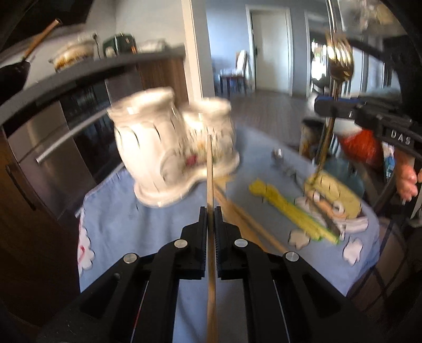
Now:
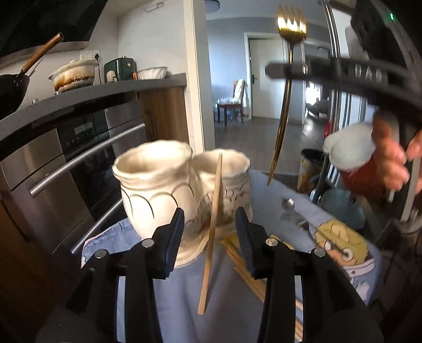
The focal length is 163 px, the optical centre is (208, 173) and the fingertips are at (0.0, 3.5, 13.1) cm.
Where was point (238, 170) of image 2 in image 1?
[218, 111]
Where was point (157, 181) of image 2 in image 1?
[142, 116]
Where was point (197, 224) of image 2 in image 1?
[180, 158]
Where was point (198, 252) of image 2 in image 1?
[184, 192]
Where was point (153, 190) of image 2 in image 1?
[139, 123]
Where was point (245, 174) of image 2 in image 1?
[226, 116]
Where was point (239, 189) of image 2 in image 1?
[219, 129]
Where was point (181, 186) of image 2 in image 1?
[164, 119]
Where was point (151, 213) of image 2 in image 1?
[137, 143]
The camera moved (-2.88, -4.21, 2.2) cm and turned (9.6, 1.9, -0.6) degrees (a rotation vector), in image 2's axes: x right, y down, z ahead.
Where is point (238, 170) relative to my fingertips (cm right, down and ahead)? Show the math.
Match in image 1: (218, 111)
Lens distortion: too large to triangulate
Depth by eye ≈ 20.6 cm
Right of the camera = (x - centre x) * depth / focal length = (238 - 208) * 20.6 / 163 = 3.8 cm
Down from the camera = (y - centre y) * depth / focal length = (170 - 173) * 20.6 / 163 = -0.4 cm
From the fingertips = (right, down, depth) - fingertips = (3.8, -0.4, 20.6) - (0.0, 3.5, 13.1) = (3.8, -3.9, 7.5) cm
Between the fingers? no
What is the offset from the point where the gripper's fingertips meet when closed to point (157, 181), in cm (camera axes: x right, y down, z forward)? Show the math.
Match in image 1: (142, 116)
Lens distortion: too large to triangulate
Depth by eye ≈ 13.0 cm
Right of the camera ≈ -4.3 cm
Down from the camera ≈ 0.7 cm
From the fingertips = (right, down, depth) - fingertips = (-4.3, 0.7, 13.0) - (0.0, 3.5, 13.1) = (-4.3, -2.8, -0.1) cm
Between the fingers? no
